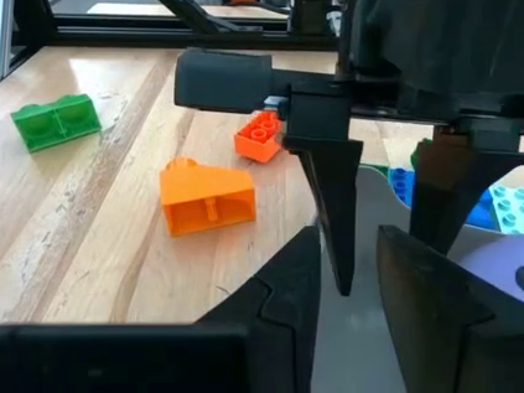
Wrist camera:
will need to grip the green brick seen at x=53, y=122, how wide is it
Close to 3.5 centimeters.
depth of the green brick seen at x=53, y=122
I'd say 35.2 centimeters.
